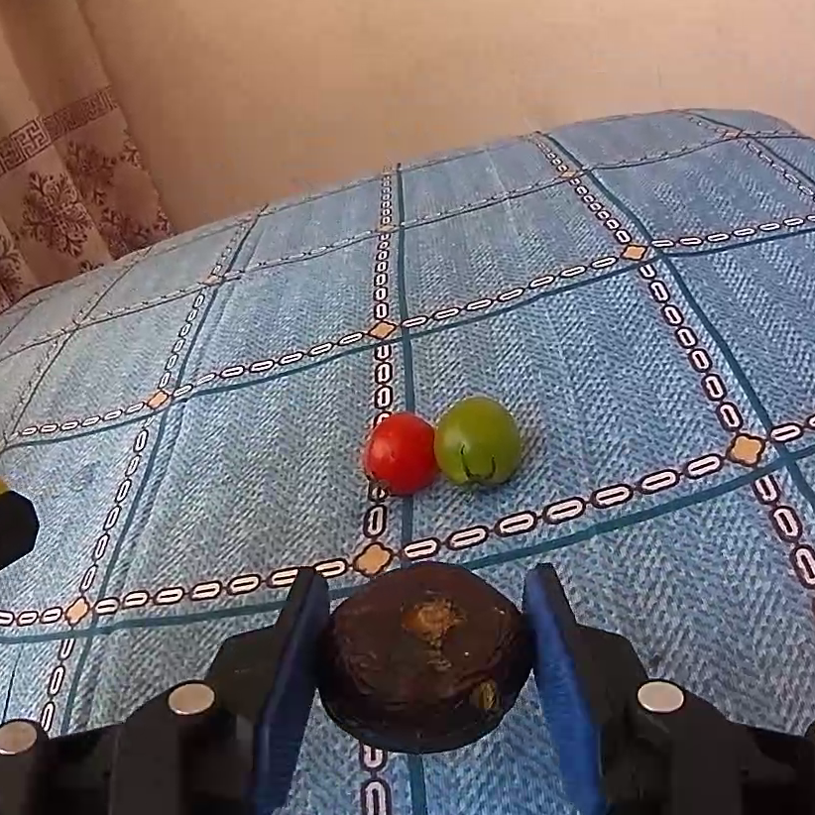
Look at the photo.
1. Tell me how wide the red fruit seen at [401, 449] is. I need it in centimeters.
Close to 2.4 centimeters.
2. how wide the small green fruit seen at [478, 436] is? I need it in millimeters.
About 27 millimeters across.
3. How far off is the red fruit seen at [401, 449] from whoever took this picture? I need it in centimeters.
Roughly 20.0 centimeters from the viewpoint.
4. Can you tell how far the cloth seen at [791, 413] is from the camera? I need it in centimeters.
Its depth is about 17.9 centimeters.
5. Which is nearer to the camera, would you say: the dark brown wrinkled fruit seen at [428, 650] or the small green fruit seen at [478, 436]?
The dark brown wrinkled fruit sits closer.
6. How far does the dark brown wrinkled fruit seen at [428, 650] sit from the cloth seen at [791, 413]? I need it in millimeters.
Close to 152 millimeters.
